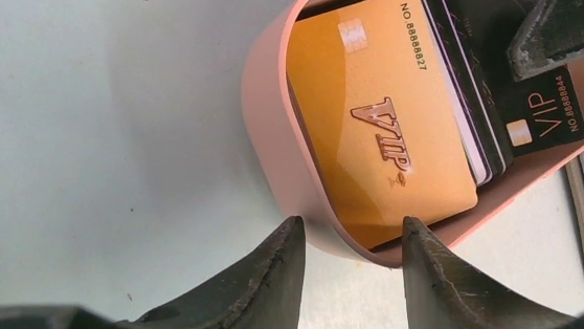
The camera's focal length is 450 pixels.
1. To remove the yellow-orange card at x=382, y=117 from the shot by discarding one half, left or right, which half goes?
Right
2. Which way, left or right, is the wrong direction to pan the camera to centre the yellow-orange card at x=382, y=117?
Left
